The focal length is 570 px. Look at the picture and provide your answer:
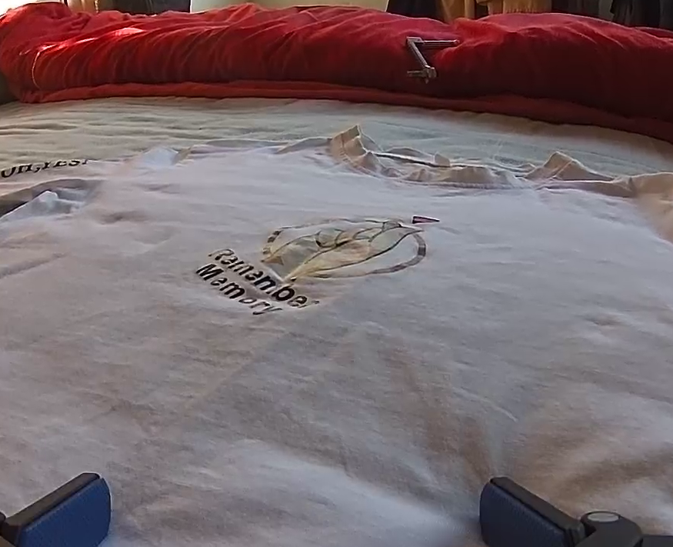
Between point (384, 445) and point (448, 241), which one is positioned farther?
point (448, 241)

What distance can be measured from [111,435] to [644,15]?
1.553 meters

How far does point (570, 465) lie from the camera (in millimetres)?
149

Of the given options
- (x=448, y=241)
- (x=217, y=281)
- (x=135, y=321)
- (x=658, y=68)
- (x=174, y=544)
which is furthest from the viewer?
(x=658, y=68)

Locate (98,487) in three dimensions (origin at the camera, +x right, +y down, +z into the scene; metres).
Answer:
(-0.058, 0.051, 0.125)

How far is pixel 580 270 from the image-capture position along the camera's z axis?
25.8cm

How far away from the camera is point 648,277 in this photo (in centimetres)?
25.4

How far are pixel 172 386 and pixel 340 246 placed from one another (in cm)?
12.1

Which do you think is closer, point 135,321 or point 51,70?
point 135,321

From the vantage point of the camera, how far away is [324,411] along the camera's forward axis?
0.173 m

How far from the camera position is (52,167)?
48.2 cm

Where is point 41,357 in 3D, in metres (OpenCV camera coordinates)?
(-0.115, 0.030, 0.202)

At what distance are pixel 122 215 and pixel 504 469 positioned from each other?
0.908ft

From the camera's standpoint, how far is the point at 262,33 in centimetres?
84.9

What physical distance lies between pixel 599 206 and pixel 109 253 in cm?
30.4

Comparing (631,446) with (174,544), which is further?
(631,446)

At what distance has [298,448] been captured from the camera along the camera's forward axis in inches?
6.25

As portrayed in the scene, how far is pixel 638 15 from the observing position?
1246 millimetres

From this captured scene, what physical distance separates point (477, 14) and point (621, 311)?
66.01 inches

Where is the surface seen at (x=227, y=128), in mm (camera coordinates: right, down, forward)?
(-118, -161, 612)

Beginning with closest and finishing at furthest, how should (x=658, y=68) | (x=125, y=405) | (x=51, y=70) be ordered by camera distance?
(x=125, y=405), (x=658, y=68), (x=51, y=70)

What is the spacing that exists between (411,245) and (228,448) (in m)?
0.153

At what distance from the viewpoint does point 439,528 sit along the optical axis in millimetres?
131
